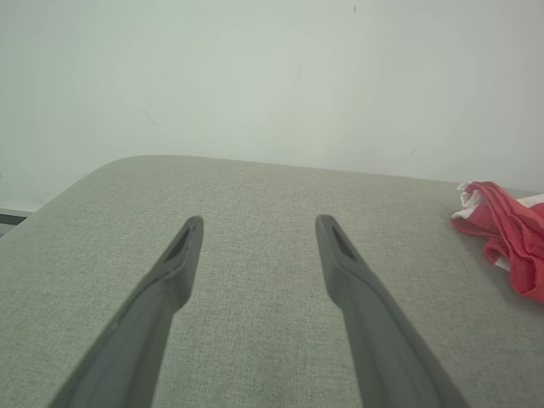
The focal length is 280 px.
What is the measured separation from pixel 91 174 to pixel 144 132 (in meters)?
0.232

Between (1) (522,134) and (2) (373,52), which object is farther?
(1) (522,134)

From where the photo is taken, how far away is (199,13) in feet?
1.672

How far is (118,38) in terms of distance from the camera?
0.530 meters

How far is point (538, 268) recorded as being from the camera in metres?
0.218

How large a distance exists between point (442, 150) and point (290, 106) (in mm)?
347

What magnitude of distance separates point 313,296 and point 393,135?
1.629 ft

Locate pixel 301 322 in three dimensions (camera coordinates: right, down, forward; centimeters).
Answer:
(2.3, 9.0, 20.6)

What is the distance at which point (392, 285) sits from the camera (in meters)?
0.239

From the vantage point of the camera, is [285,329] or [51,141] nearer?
[285,329]

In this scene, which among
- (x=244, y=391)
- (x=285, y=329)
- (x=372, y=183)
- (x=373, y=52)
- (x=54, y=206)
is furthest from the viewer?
(x=373, y=52)

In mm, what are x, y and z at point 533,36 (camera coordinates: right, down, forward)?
(481, -309, 509)

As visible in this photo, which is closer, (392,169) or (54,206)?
(54,206)

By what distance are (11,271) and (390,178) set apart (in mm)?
493

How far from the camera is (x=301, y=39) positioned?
527 mm

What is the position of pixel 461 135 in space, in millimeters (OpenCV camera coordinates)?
(402, -146, 600)

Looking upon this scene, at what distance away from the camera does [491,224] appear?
269 mm

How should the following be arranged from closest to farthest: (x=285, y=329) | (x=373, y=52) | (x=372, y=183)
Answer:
(x=285, y=329) < (x=372, y=183) < (x=373, y=52)

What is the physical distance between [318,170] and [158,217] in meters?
0.264

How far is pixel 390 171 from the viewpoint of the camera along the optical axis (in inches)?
25.35

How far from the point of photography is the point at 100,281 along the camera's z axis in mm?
223

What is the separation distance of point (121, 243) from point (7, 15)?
0.624 meters

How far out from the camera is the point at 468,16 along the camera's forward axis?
0.500m
